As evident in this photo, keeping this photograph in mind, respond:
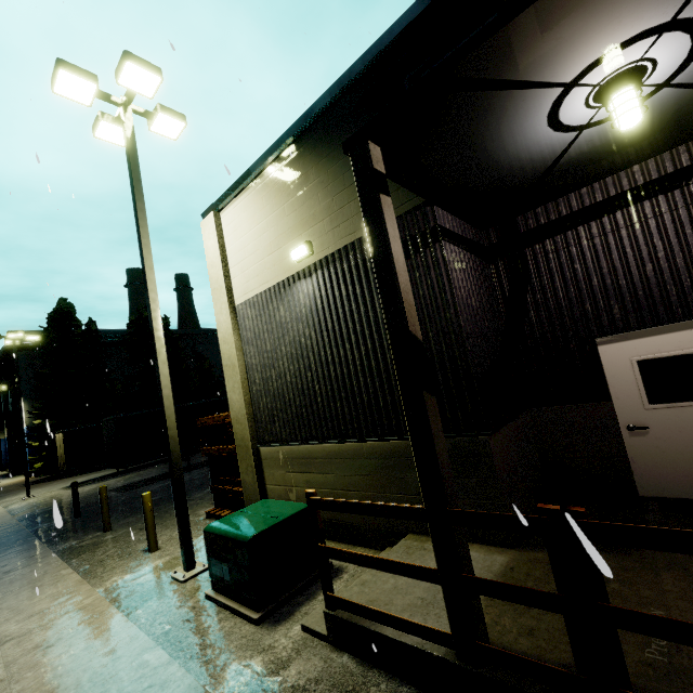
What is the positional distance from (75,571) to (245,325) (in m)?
6.87

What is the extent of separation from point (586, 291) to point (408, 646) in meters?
5.47

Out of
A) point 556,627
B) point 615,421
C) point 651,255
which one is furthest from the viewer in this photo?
point 615,421

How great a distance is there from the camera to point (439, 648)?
127 inches

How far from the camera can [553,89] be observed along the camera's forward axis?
326 cm

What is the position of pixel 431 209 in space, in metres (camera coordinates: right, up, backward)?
(1.26, 2.02, -5.12)

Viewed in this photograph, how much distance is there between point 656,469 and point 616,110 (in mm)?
4958

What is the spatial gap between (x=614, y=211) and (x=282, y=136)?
605cm

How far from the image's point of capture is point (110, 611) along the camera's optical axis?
17.8 feet

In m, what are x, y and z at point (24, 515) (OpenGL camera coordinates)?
(-14.64, -7.70, -15.74)

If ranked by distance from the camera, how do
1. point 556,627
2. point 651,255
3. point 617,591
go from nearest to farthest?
point 556,627 → point 617,591 → point 651,255

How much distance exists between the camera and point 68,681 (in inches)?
159

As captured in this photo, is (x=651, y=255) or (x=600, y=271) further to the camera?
(x=600, y=271)

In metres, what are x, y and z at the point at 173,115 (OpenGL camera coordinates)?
(-4.05, 5.42, -8.12)

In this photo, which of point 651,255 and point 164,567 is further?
point 164,567

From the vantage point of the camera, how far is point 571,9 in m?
2.50

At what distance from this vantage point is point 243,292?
8.41m

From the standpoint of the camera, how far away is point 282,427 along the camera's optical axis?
25.1 ft

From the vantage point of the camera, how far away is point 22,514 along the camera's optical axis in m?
16.1

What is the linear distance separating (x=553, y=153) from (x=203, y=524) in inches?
430

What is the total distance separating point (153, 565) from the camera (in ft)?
24.0

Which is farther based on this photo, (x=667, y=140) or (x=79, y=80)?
(x=79, y=80)

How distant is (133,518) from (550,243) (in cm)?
1399
